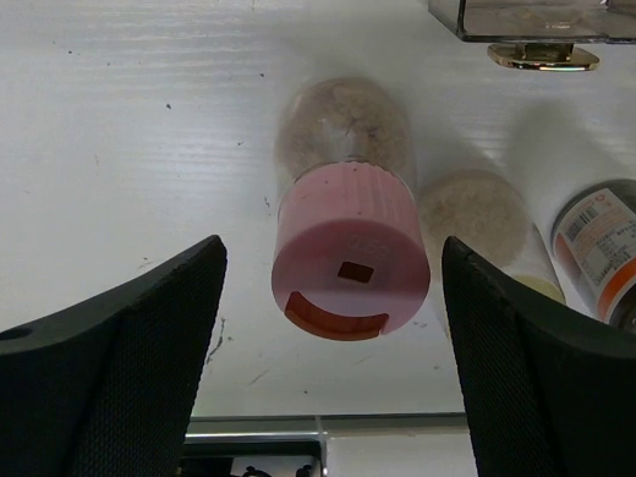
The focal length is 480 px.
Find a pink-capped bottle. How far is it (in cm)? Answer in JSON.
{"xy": [351, 263], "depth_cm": 13.5}
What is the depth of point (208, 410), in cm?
32.3
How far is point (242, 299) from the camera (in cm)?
27.8
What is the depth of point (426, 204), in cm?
23.9
